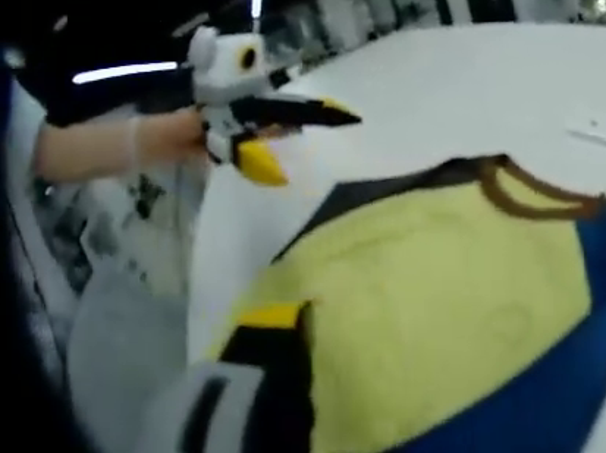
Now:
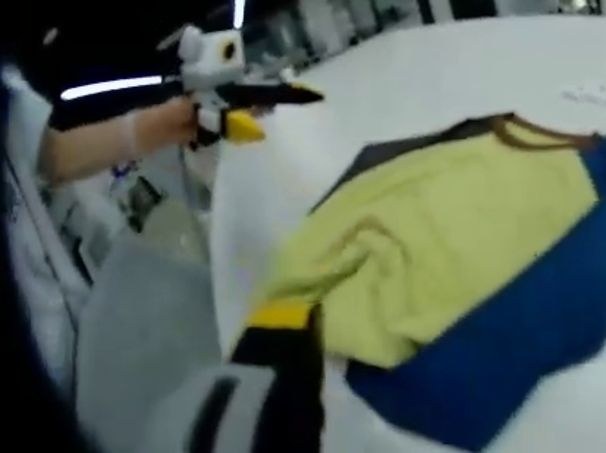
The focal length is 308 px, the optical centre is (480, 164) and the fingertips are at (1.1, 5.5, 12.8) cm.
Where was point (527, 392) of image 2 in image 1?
out of view
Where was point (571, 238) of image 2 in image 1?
[558, 352]
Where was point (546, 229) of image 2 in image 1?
[530, 335]
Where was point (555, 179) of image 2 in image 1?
[545, 261]
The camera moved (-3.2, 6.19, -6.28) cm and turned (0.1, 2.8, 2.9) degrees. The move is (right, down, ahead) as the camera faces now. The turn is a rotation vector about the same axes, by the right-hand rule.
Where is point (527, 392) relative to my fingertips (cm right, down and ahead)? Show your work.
In image 1: out of view, so can't triangulate
Depth ≈ 14.5 cm
Right of the camera ≈ 2.8 cm
Down from the camera ≈ 13.5 cm
Offset = (right, down, depth) - fingertips = (2.8, 13.5, 14.5) - (1.1, 5.5, 12.8) = (1.7, 8.0, 1.7) cm
Is that point where the fingertips would close? no
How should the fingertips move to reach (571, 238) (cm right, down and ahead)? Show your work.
In image 1: (558, 352)
Lens distortion: too large to triangulate
Depth ≈ 21.8 cm
Right of the camera ≈ 6.8 cm
Down from the camera ≈ 5.5 cm
Offset = (right, down, depth) - fingertips = (6.8, 5.5, 21.8) - (1.1, 5.5, 12.8) = (5.7, 0.0, 9.0) cm
Is that point where the fingertips would close? no
